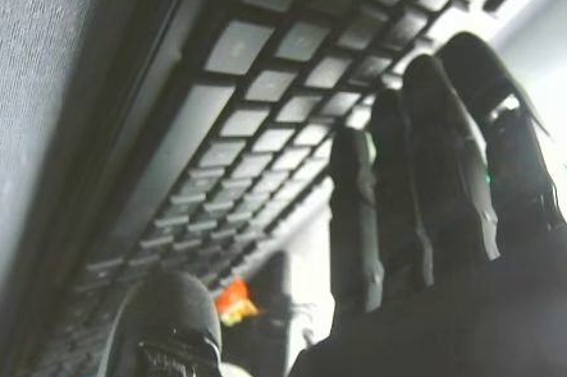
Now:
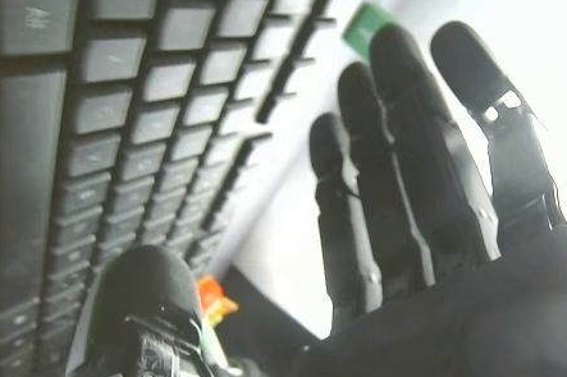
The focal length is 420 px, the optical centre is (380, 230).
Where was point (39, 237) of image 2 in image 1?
[152, 208]
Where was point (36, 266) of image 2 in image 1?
[137, 232]
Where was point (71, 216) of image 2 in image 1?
[182, 197]
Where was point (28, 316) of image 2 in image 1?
[109, 273]
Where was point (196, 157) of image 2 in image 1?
[289, 171]
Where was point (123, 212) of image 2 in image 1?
[218, 203]
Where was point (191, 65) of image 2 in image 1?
[318, 100]
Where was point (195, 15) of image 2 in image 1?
[337, 64]
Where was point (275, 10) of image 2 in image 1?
[393, 70]
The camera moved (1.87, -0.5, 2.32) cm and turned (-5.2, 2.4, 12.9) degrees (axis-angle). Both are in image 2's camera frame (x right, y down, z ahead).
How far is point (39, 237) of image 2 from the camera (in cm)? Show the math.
In image 1: (152, 208)
Lens distortion: small
Without the rotation = (152, 208) rotated by (5.2, -2.4, -12.9) degrees = (125, 224)
Disparity in x = 125 - 39 = 86 px
Pixels from centre = 125 - 380 = -255 px
Depth = (focal length * move right - pixels from centre * move ahead) / disparity = (420 * 1.87 - (-255) * 2.32) / 86 = (785.4 - (-591.6)) / 86 = 1377 / 86 = 16.0 cm
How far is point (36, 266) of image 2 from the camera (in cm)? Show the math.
In image 1: (137, 232)
Lens distortion: small
Without the rotation = (137, 232) rotated by (5.2, -2.4, -12.9) degrees = (116, 251)
Disparity in x = 116 - 36 = 80 px
Pixels from centre = 116 - 380 = -264 px
Depth = (focal length * move right - pixels from centre * move ahead) / disparity = (420 * 1.87 - (-264) * 2.32) / 80 = (785.4 - (-612.48)) / 80 = 1397.88 / 80 = 17.5 cm
